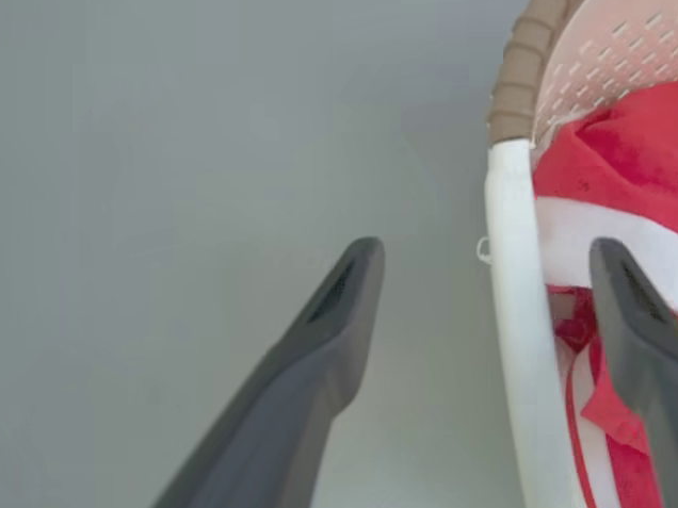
- Work out how far point (x=177, y=215) is from point (x=37, y=151). Use metres.
= 0.075
- How far into the scene is point (x=480, y=16), counting from the camera, in metres?
= 0.253
- How far into the scene is point (x=13, y=92), counting from the camera, in metres?
= 0.290
- Find the depth of point (x=105, y=234). Use metres.
= 0.281
- What depth does the camera see point (x=177, y=215) at, in metres?
= 0.275
- Report the depth value at point (x=37, y=151). Use metres.
= 0.287
- Guess how far point (x=171, y=68) is from the lens. Use metres.
= 0.278
- If you measured straight from point (x=171, y=68) to point (x=13, y=92) with a ruler, what would you get, in metres?
= 0.078
